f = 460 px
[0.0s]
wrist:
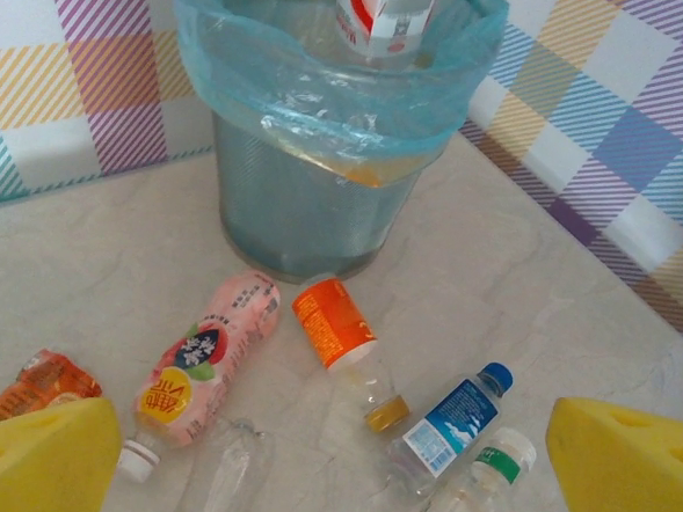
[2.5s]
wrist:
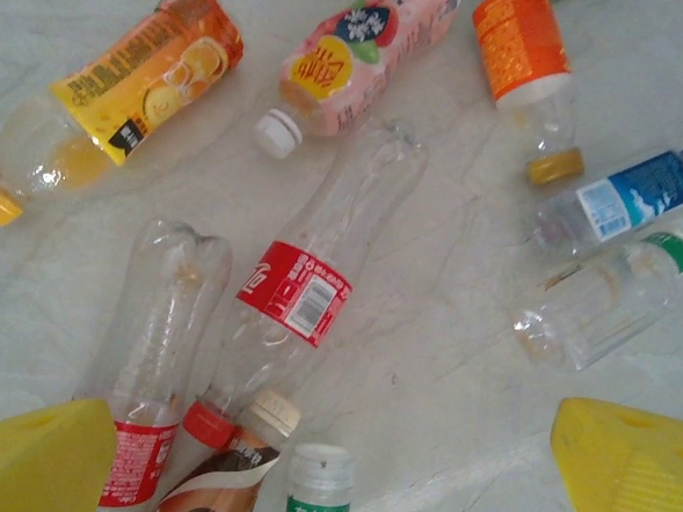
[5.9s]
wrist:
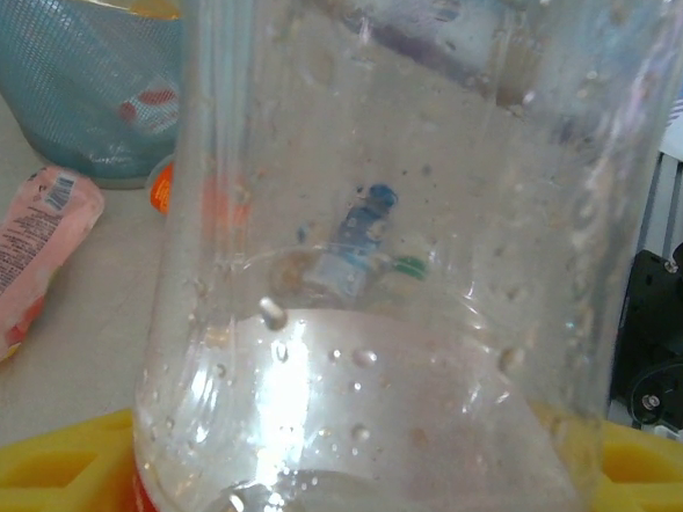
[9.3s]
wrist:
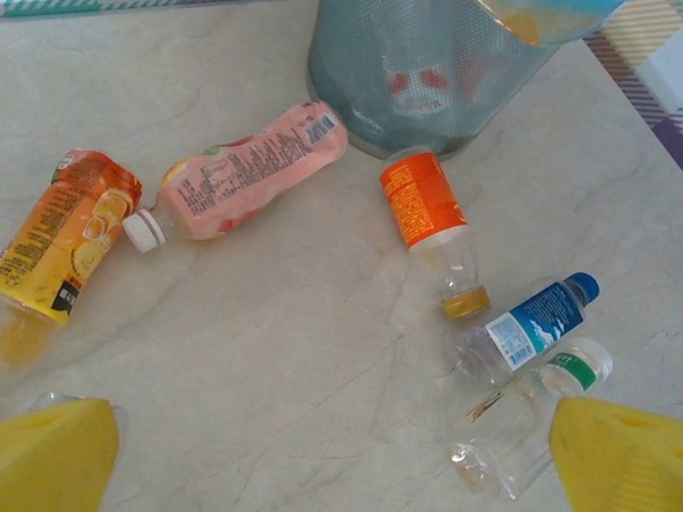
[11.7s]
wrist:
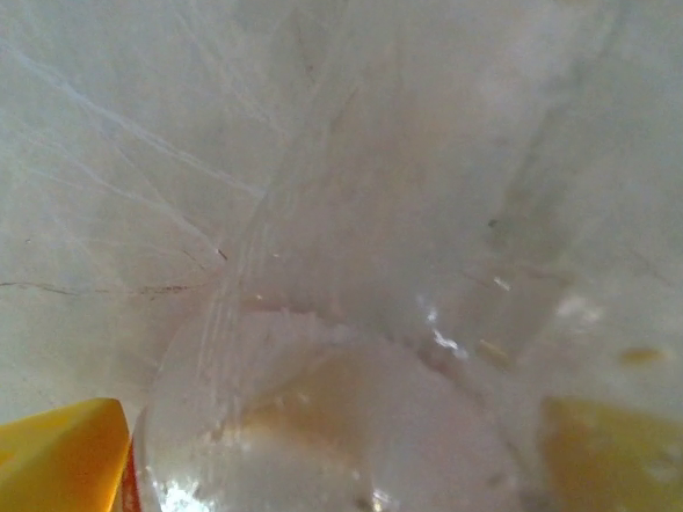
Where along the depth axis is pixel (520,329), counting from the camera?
9.8 cm
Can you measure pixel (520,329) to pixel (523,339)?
0.3 cm
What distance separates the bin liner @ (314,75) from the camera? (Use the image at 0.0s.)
29.1 cm
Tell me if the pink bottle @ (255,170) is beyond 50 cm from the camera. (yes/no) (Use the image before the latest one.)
No
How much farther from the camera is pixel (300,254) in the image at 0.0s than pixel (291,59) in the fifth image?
39.6 cm
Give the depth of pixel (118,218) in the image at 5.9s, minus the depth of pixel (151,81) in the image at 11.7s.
36.1 cm
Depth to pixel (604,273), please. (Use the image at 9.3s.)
49.8 cm
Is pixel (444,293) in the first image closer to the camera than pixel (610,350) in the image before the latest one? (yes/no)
No
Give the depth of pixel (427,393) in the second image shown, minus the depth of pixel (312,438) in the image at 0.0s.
-8.7 cm
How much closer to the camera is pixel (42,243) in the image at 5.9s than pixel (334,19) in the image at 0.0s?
15.3 cm
